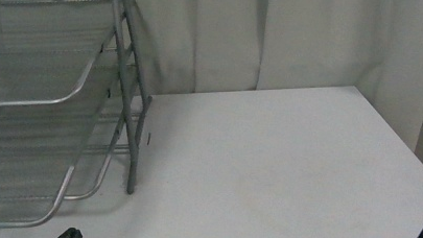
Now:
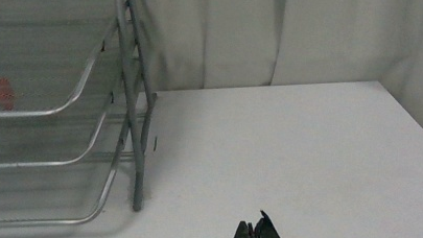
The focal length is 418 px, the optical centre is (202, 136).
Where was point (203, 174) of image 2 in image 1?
[190, 164]
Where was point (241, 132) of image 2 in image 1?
[226, 129]
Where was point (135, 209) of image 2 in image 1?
[128, 192]
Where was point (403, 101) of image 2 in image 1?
[377, 104]
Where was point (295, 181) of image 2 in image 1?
[271, 169]
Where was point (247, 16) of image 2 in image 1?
[232, 26]
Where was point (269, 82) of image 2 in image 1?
[255, 87]
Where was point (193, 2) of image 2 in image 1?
[184, 14]
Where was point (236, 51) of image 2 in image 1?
[223, 58]
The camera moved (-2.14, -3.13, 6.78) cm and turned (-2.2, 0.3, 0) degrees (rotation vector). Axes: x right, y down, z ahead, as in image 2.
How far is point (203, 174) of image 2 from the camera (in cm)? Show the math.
In image 1: (190, 164)
Lens distortion: small
Corrected for the turn = (190, 164) rotated by (2.2, -0.3, 0) degrees = (188, 148)
Shift in y = 148 - 174 = -26 px
Pixels from centre = 148 - 136 = 12 px
Depth = (focal length * move down - pixels from centre * move ahead) / shift = (418 * (-3.13) - 12 * 6.78) / (-26) = (-1308.34 - 81.36) / (-26) = -1389.7 / (-26) = 53.5 cm
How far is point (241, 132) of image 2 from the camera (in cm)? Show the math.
In image 1: (226, 129)
Lens distortion: small
Corrected for the turn = (226, 129) rotated by (2.2, -0.3, 0) degrees = (224, 113)
Shift in y = 113 - 132 = -19 px
Pixels from centre = 113 - 136 = -23 px
Depth = (focal length * move down - pixels from centre * move ahead) / shift = (418 * (-3.13) - (-23) * 6.78) / (-19) = (-1308.34 - (-155.94)) / (-19) = -1152.4 / (-19) = 60.7 cm
